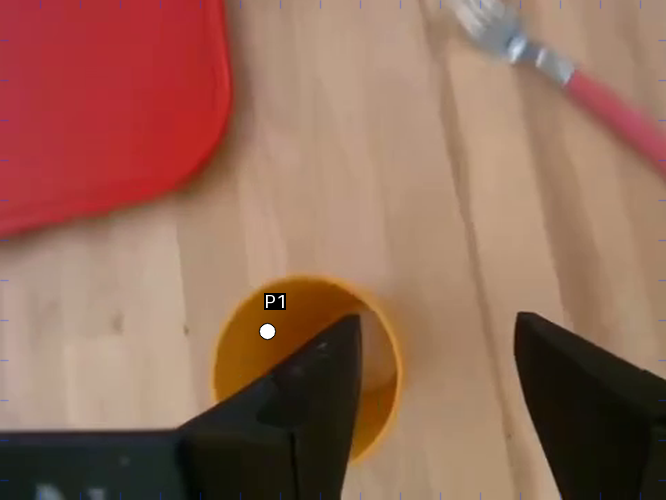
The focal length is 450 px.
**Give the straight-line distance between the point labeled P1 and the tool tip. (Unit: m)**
0.142

